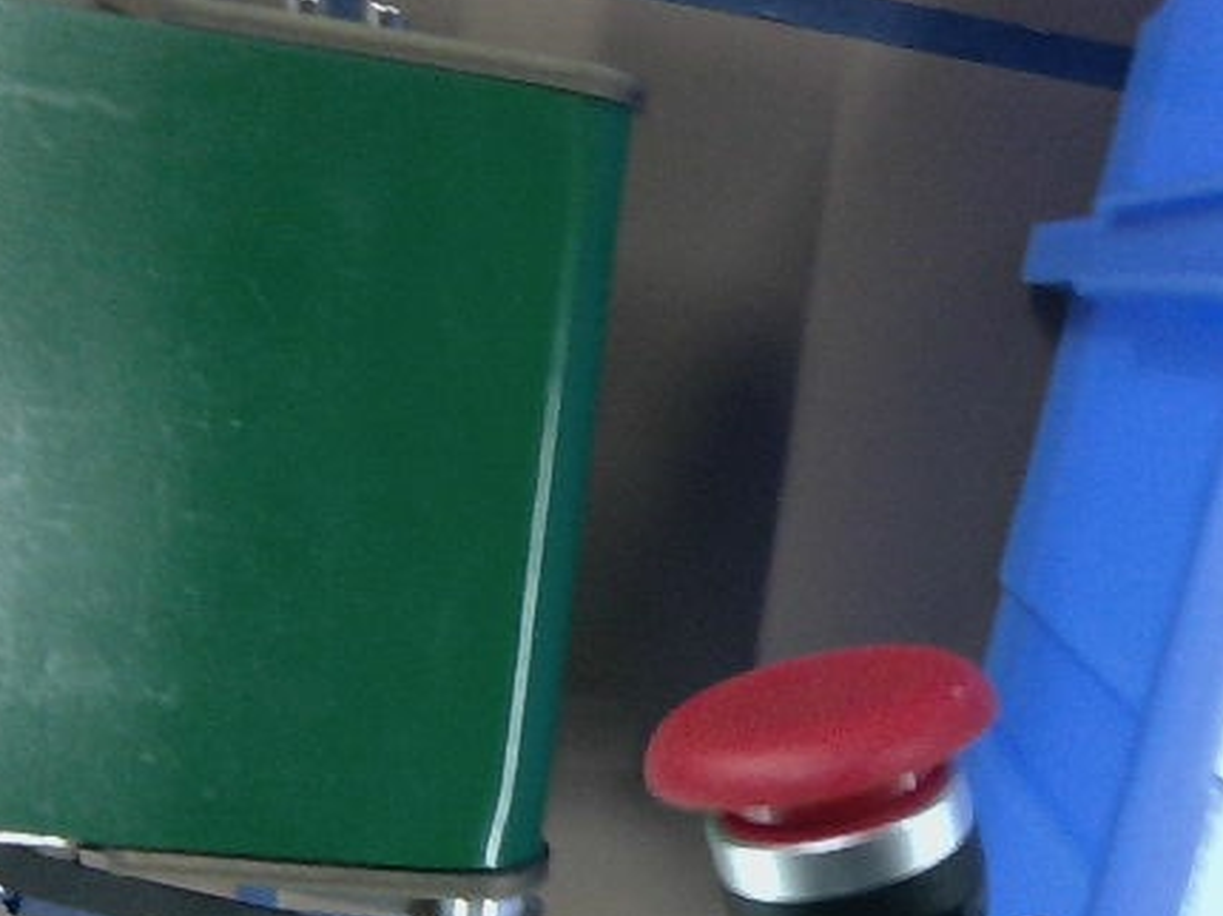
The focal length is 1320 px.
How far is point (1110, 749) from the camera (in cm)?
22.2
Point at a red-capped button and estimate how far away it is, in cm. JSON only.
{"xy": [840, 738], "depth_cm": 14.1}
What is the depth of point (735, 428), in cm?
31.9
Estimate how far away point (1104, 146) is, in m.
0.313
